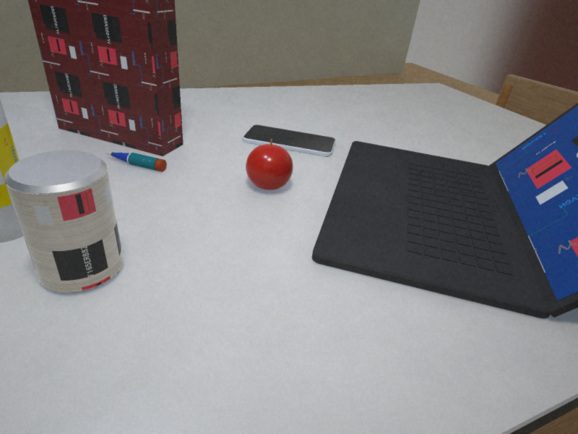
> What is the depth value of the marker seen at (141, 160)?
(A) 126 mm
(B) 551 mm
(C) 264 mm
B
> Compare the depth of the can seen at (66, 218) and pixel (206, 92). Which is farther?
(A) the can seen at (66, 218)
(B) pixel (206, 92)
B
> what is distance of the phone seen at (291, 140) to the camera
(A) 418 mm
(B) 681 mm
B
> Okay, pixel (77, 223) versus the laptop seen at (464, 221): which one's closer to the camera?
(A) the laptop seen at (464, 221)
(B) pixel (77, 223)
B
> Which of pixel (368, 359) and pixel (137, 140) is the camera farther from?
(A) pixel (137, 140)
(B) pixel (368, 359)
A
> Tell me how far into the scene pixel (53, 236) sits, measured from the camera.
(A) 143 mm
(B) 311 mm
B
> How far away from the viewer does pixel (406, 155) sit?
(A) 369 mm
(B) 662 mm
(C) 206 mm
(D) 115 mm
B
